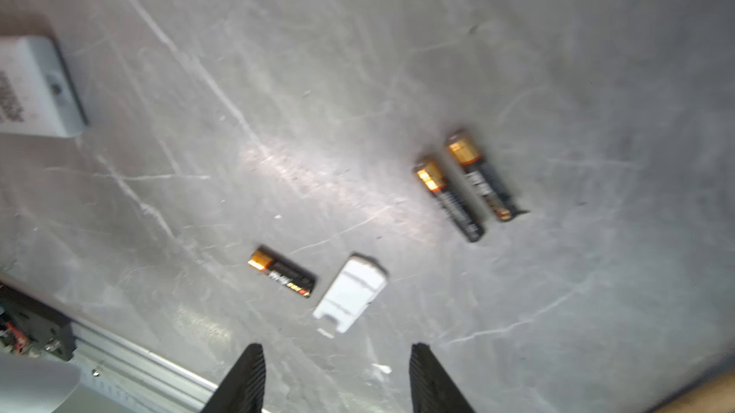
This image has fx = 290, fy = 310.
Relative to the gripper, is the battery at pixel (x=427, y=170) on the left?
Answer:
no
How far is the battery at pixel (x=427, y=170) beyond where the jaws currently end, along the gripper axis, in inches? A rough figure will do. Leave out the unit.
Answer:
2
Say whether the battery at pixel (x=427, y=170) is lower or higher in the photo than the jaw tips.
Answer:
higher
